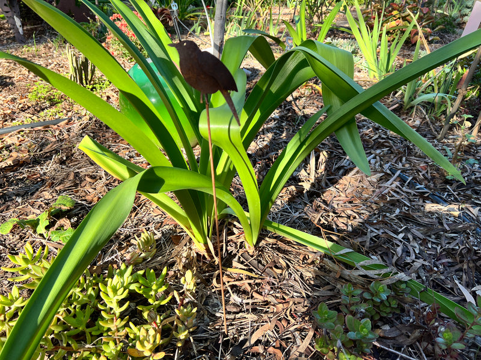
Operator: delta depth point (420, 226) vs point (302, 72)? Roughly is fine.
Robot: ~237 millimetres.
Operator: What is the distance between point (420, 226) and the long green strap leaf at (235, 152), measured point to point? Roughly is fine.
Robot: ~648 millimetres.
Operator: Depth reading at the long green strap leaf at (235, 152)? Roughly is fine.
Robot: ~704 millimetres.
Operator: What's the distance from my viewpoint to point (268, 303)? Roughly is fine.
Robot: ~861 millimetres.
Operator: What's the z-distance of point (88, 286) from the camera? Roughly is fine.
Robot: ~813 millimetres.
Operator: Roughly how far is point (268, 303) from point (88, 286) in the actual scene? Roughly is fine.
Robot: ~405 millimetres.
